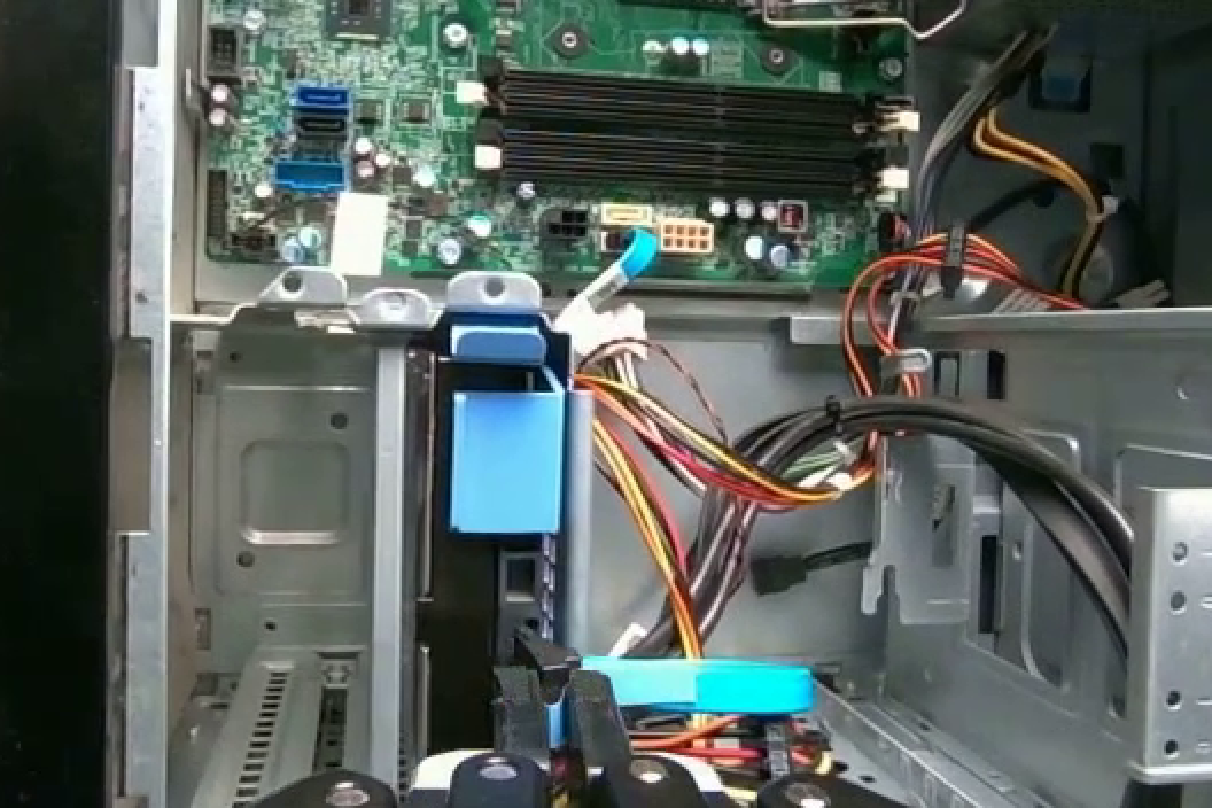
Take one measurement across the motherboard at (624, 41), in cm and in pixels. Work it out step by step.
Physical size ≈ 24.5 cm
Endpoints: (205, 41), (907, 41)
Apparent size = 907 − 205 = 702 px
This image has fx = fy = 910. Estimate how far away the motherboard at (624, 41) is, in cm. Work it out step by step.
Distance = focal length × physical size / apparent size = 910 × 24.5 / 702 = 31.8 cm
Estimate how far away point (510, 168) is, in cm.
30.3
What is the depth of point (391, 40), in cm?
30.3
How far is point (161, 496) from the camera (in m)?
0.15
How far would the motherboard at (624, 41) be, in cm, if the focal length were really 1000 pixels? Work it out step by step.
Distance = focal length × physical size / apparent size = 1000 × 24.5 / 702 = 34.9 cm
